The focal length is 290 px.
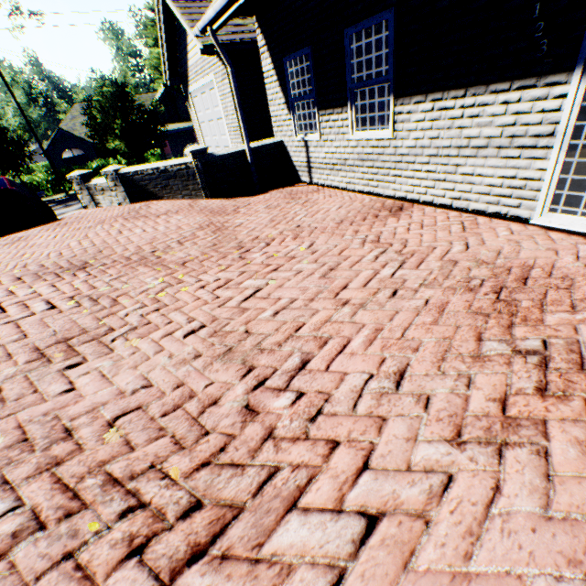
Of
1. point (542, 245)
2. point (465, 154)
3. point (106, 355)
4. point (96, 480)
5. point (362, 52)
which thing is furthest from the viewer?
point (362, 52)

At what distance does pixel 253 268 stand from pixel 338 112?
392 cm

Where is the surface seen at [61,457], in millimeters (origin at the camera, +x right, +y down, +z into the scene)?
(-1453, 1033, 1842)

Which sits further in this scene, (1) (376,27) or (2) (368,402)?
(1) (376,27)

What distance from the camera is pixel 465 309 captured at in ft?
8.36

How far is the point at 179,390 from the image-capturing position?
7.18ft

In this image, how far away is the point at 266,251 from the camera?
4164mm

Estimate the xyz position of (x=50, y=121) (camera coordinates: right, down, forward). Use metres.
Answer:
(-60.91, -43.18, 73.69)

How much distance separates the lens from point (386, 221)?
455 centimetres

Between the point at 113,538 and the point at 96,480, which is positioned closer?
the point at 113,538

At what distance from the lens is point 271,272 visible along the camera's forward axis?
3.61 meters

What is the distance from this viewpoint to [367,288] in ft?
9.90

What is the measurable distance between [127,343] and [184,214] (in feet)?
13.5

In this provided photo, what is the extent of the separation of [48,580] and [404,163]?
5746 mm

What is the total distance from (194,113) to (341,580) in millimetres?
15076

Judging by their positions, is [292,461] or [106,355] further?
[106,355]

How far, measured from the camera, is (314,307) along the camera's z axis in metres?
2.87

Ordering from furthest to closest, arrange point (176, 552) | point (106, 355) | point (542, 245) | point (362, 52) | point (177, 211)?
point (177, 211) → point (362, 52) → point (542, 245) → point (106, 355) → point (176, 552)

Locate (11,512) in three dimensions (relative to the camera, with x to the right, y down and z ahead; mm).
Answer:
(-1537, 1197, 1600)

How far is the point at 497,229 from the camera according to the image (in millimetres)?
3783

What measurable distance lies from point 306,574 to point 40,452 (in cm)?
180

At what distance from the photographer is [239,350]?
2.49m

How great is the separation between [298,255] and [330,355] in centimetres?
193
